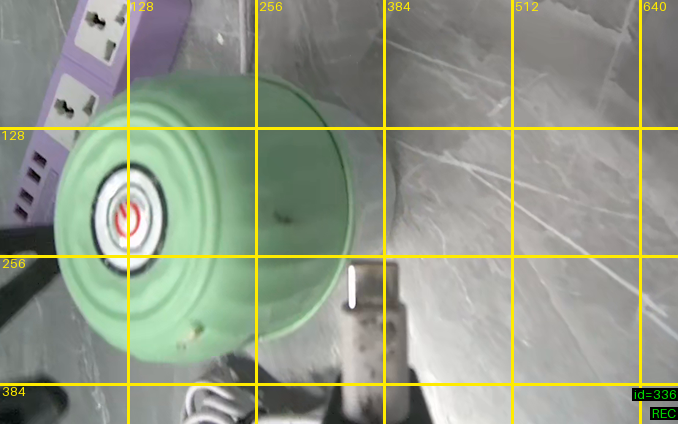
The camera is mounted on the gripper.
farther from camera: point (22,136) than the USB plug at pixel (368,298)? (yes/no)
yes
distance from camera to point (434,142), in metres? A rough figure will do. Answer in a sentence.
The range from the camera to point (434,142) is 0.22 m.
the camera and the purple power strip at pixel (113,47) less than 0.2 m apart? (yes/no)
no
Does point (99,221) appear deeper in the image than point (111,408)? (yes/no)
no
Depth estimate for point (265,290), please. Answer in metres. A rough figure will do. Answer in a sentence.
Point (265,290) is at a depth of 0.14 m.
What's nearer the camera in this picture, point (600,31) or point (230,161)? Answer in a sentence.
When point (600,31) and point (230,161) are compared by distance to the camera, the closer is point (230,161).
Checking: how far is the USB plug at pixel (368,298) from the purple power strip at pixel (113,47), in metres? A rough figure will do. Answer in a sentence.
The vector from the USB plug at pixel (368,298) to the purple power strip at pixel (113,47) has a length of 0.24 m.
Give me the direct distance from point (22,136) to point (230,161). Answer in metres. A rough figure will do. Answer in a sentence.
The distance separating point (22,136) and point (230,161) is roughly 0.28 m.
